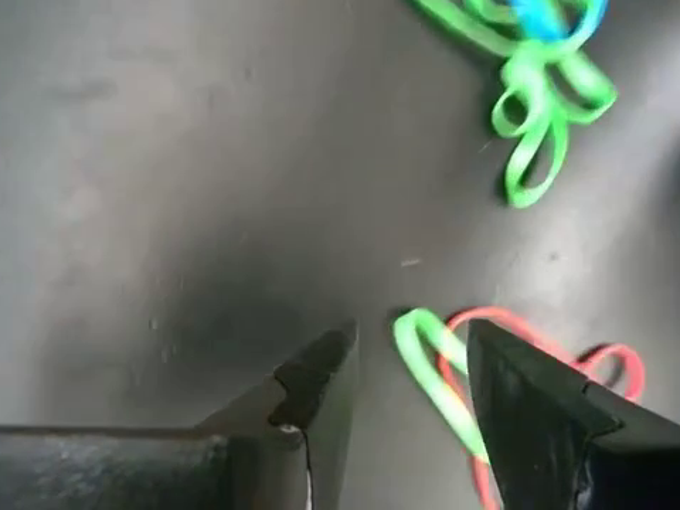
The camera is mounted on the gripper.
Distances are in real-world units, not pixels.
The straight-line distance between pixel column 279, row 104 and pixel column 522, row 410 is 11 centimeters.
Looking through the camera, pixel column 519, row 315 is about 16 centimeters away.
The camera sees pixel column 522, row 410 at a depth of 6 centimeters.
